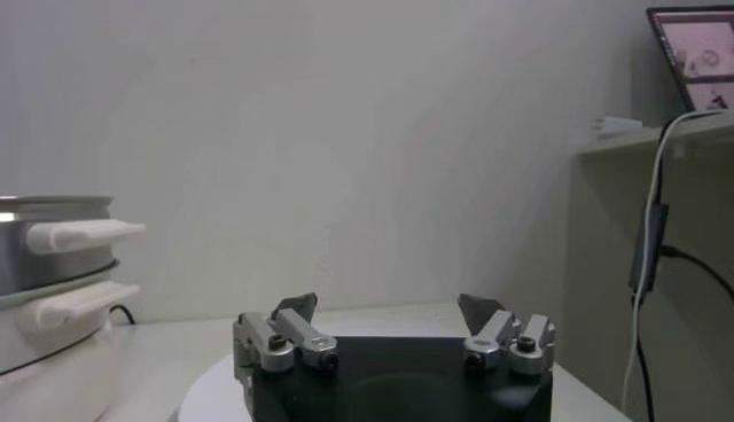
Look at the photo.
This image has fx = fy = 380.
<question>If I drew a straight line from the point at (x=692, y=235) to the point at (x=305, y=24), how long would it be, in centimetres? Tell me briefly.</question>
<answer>Close to 90.2 centimetres.</answer>
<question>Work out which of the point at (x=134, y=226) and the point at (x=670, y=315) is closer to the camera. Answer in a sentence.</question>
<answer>The closer one is the point at (x=134, y=226).</answer>
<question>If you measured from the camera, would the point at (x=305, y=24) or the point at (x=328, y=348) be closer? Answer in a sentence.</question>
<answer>The closer one is the point at (x=328, y=348).</answer>
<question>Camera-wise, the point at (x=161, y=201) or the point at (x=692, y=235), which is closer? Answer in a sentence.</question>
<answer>The point at (x=161, y=201) is nearer.</answer>
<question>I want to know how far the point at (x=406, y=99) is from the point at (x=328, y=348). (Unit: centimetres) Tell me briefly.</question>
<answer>63.1 centimetres</answer>
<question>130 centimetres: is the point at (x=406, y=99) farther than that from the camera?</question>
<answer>No.</answer>
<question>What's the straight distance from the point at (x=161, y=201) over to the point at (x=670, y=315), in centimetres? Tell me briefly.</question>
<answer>Roughly 105.5 centimetres in a straight line.</answer>
